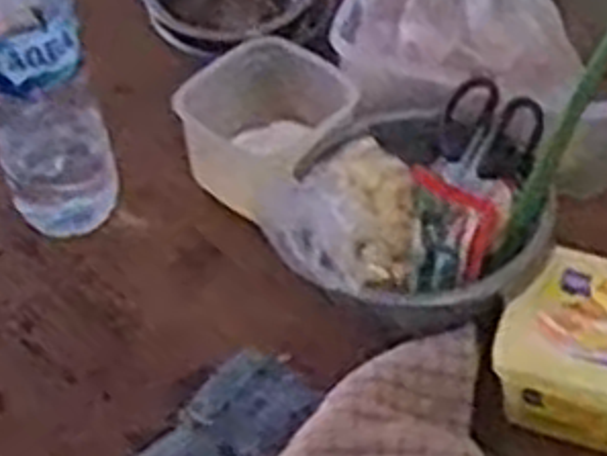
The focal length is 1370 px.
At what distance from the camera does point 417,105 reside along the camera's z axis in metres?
0.854

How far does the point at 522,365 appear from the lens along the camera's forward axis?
72.2 cm

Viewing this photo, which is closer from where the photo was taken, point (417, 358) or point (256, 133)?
point (417, 358)

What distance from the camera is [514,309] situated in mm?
739

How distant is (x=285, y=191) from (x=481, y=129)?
0.509 ft

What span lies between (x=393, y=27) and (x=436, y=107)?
0.067m

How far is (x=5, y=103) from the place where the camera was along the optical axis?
806 millimetres

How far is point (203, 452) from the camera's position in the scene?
748 millimetres

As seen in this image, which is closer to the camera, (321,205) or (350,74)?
(321,205)

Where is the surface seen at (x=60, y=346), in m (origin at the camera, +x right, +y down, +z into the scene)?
(-0.147, 0.072, 0.836)

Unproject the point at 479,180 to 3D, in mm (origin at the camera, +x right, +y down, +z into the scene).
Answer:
(106, -28, 821)

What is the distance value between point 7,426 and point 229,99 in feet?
0.836

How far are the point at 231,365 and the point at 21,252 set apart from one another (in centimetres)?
16.6

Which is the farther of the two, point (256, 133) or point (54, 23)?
point (256, 133)

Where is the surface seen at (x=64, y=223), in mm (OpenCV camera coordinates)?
(-153, -2, 889)

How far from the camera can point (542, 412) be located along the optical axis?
0.729 m

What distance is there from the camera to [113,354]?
2.724 feet

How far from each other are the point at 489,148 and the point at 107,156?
239mm

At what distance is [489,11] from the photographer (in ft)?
2.669

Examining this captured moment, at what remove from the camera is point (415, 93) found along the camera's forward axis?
0.854m

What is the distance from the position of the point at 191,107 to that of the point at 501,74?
0.654 feet
